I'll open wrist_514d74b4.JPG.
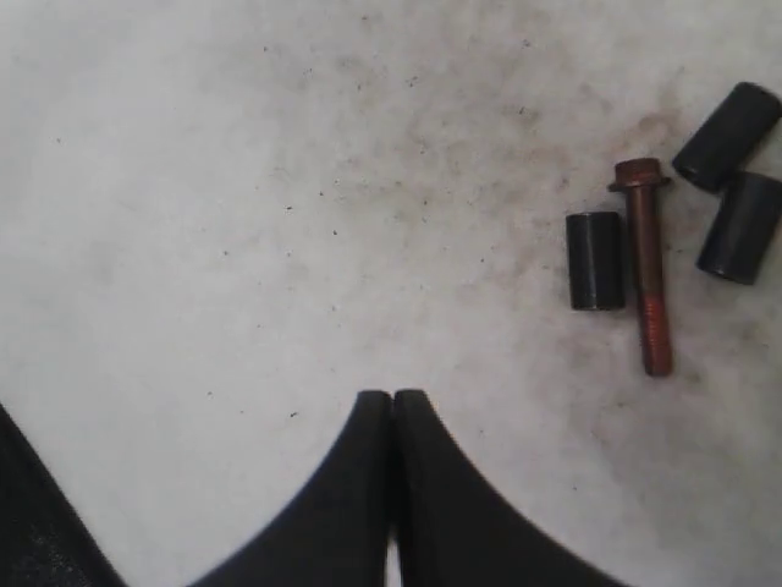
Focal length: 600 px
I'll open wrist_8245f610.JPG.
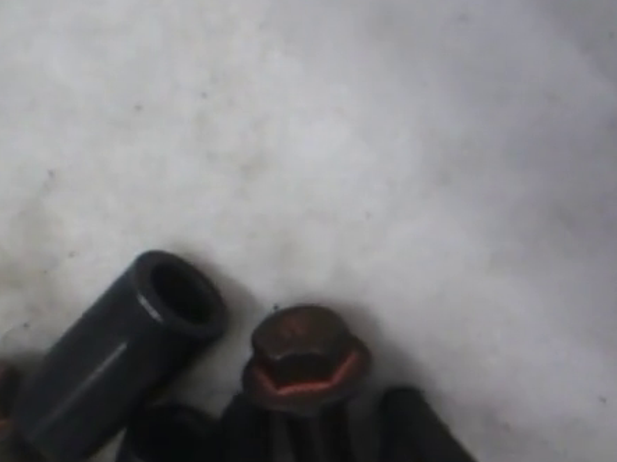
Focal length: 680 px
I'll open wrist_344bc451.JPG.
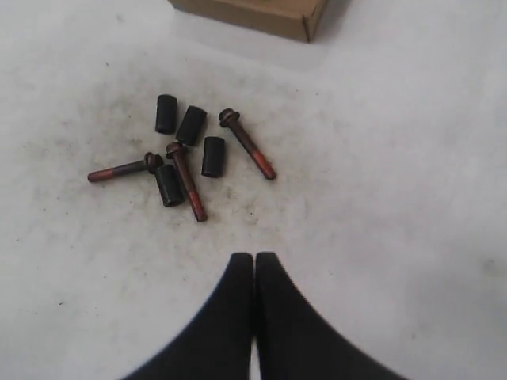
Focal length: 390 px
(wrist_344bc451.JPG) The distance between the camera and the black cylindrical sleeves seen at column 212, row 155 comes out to 331 millimetres.
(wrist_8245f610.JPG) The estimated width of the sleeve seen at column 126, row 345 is 16 millimetres.
